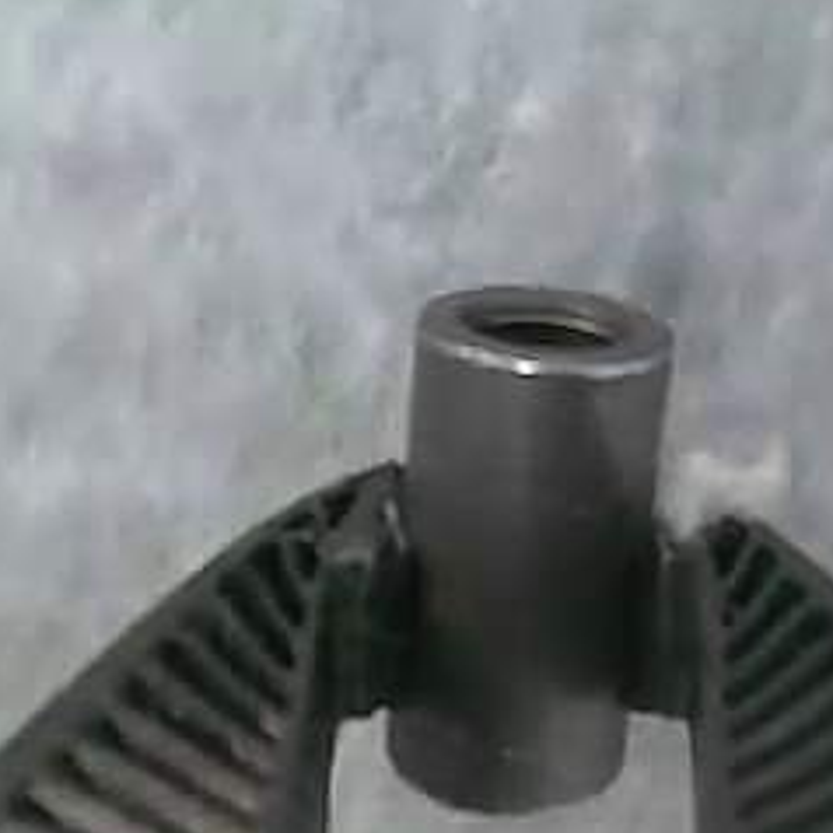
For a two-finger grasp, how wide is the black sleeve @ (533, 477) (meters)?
Around 0.019m
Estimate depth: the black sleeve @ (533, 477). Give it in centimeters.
Around 11.6cm
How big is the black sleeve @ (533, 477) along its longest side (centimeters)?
Around 4.1cm
